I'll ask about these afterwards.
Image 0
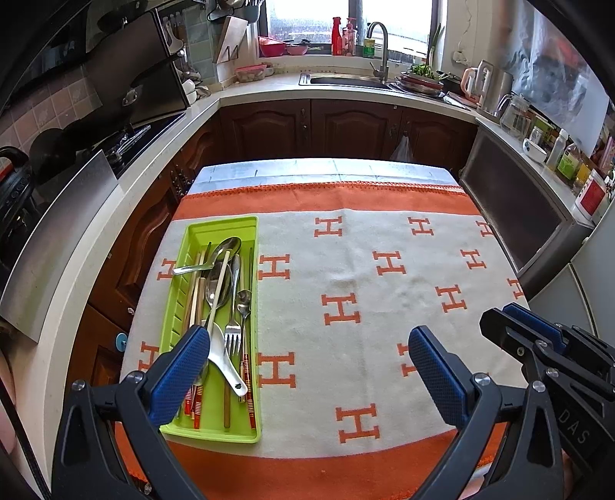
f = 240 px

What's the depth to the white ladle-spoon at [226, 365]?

Close to 235 millimeters.

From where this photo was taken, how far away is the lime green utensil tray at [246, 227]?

The camera is 355 millimeters from the lime green utensil tray at [246, 227].

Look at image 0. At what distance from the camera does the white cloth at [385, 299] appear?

It's roughly 308 millimeters from the lens.

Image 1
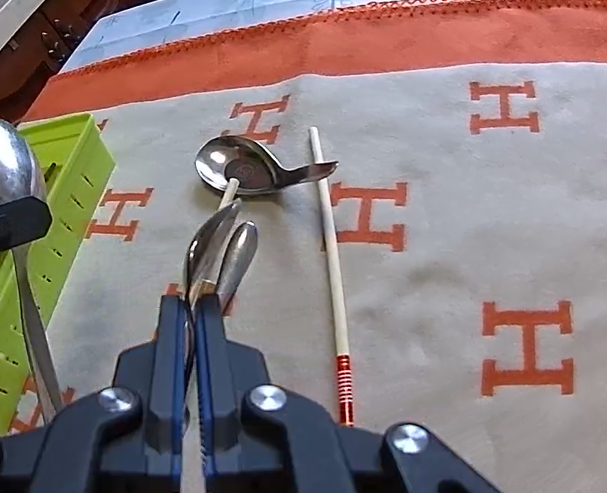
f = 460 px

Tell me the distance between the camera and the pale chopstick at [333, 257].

Close to 242 millimeters.

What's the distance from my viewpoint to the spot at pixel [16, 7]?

Somewhere near 448 millimeters.

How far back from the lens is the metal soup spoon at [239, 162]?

Close to 290 millimeters.

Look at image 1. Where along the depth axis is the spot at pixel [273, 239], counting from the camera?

The camera is 262 millimeters from the spot at pixel [273, 239].

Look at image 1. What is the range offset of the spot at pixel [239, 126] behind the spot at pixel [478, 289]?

Something like 104 millimeters.

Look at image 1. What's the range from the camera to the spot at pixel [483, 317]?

I'd say 206 millimeters.

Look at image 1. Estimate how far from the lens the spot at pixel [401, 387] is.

Maybe 201 millimeters.

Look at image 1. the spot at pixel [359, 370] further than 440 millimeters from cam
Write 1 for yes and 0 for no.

0

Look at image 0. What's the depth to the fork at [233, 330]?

Estimated at 274 millimeters.

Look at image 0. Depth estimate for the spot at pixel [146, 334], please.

About 273 millimeters from the camera.

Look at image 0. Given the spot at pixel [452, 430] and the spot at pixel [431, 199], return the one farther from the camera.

Probably the spot at pixel [431, 199].

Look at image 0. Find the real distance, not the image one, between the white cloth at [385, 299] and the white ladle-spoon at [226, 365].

About 219 millimeters apart.

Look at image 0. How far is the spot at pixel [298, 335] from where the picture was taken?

Roughly 282 millimeters from the viewpoint.

